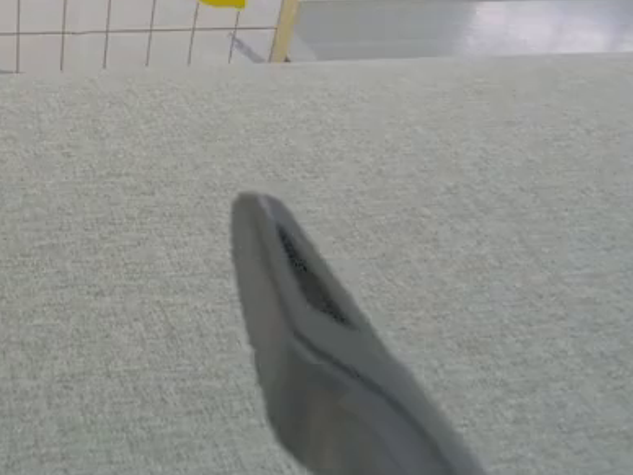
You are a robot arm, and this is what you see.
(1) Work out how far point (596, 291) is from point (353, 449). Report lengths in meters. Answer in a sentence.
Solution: Going straight from point (596, 291) to point (353, 449) covers 0.196 m.
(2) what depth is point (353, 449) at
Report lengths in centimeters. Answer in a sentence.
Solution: From the viewpoint of this photo, point (353, 449) is 7.9 cm away.
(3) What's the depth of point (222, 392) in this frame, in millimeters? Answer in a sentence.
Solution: From the lens, point (222, 392) is about 193 mm away.
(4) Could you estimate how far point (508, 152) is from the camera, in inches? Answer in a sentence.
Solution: Along the camera's viewing axis, point (508, 152) is 12.6 in out.
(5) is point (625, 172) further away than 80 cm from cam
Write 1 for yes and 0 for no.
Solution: 0
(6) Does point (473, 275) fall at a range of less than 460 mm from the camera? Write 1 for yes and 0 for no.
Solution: 1
